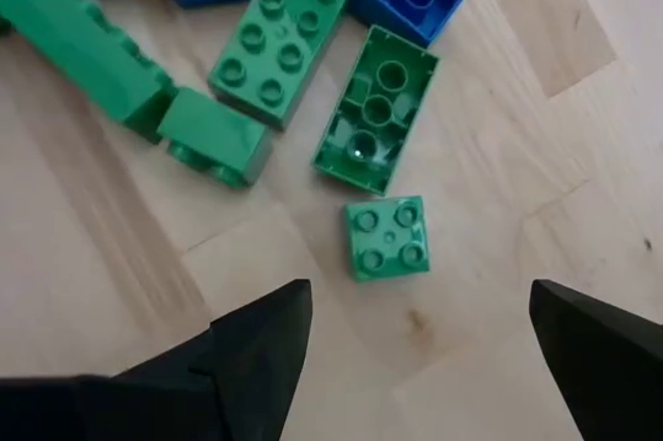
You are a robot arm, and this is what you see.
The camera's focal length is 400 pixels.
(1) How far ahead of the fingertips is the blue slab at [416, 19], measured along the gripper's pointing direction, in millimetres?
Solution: 93 mm
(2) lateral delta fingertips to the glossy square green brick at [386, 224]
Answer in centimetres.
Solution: 1.1 cm left
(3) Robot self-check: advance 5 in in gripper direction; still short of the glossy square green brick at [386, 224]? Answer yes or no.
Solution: no
